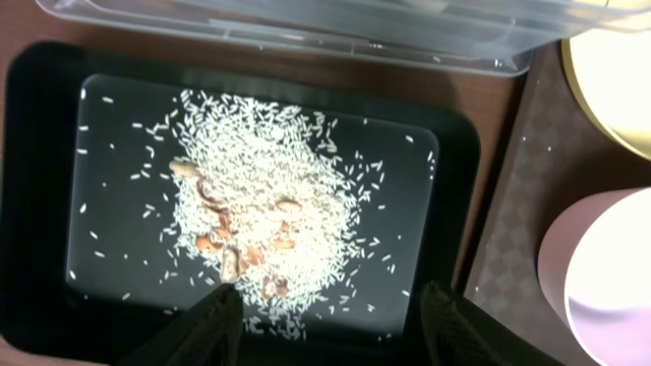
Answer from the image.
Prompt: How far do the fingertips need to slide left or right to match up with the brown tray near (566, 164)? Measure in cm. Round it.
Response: About 17 centimeters right, I think.

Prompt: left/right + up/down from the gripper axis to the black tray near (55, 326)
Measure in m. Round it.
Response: It's 0.18 meters left and 0.11 meters down.

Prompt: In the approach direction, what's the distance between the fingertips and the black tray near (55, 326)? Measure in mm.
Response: Around 83 millimeters forward.

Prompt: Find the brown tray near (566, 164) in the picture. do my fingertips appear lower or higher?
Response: The fingertips are lower in the picture.

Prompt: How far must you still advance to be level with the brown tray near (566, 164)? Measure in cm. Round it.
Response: 14 centimeters from the fingertips.

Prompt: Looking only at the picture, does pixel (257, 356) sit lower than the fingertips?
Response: Yes.

